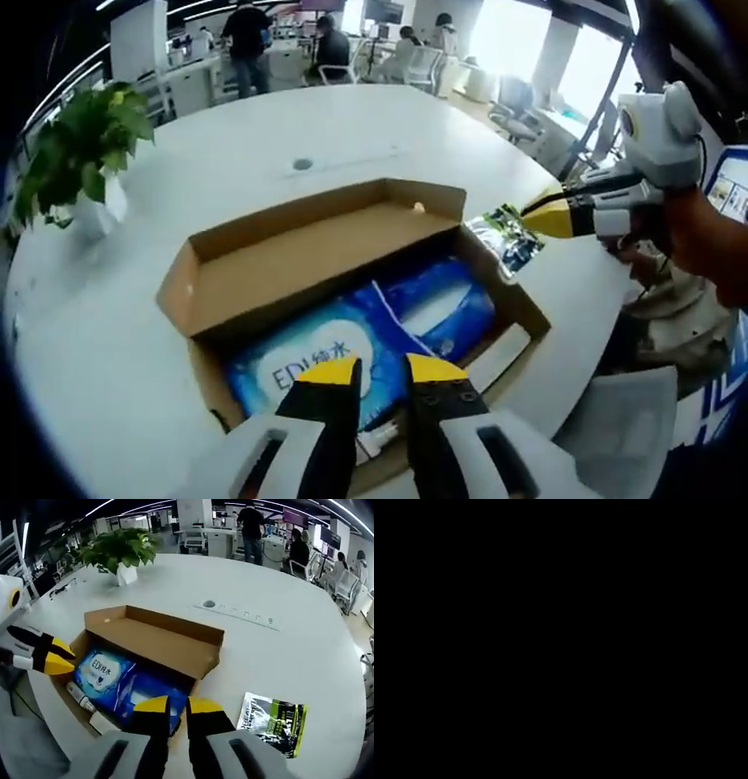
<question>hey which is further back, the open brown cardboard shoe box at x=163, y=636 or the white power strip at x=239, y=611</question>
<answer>The white power strip</answer>
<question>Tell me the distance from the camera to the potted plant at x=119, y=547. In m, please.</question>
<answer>About 0.465 m</answer>
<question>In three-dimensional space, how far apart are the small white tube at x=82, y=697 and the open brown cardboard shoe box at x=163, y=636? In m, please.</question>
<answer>About 0.235 m</answer>
